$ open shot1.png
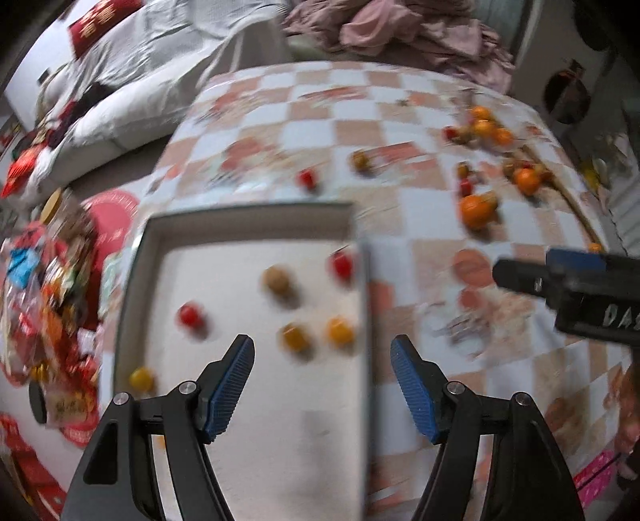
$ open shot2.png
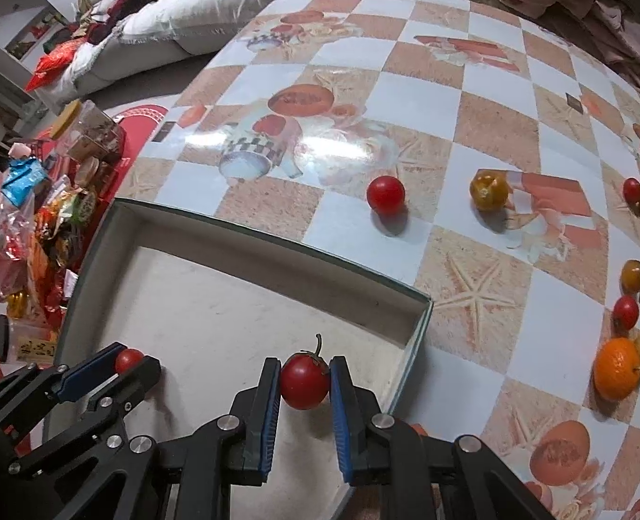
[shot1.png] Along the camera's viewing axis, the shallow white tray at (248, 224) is 22.2 cm out.
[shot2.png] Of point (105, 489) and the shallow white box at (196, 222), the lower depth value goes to point (105, 489).
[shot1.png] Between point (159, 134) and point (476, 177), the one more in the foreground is point (476, 177).
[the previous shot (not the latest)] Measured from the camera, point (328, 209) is 20.3 cm away.
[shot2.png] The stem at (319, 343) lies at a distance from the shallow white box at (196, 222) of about 9.2 cm.
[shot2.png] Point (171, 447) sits 6.0 cm from the camera.
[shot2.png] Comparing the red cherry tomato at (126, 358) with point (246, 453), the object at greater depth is the red cherry tomato at (126, 358).
